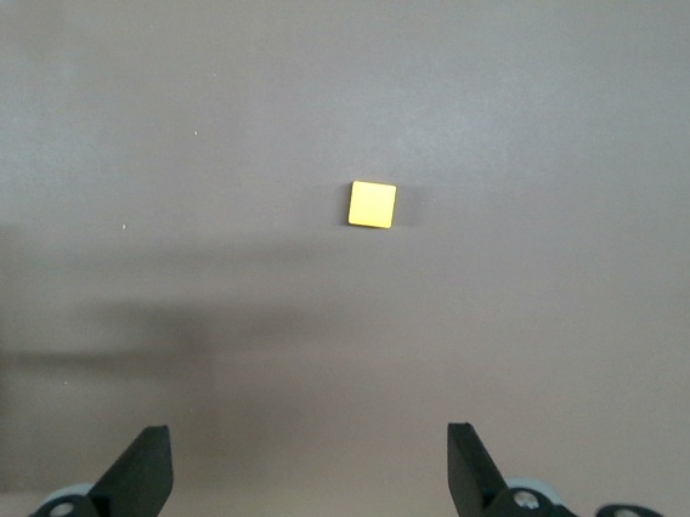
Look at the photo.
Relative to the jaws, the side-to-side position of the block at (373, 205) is 0.053 m right.
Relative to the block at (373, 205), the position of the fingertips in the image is lower.
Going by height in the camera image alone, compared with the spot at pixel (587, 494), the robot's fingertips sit higher.
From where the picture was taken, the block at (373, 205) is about 0.556 m away.
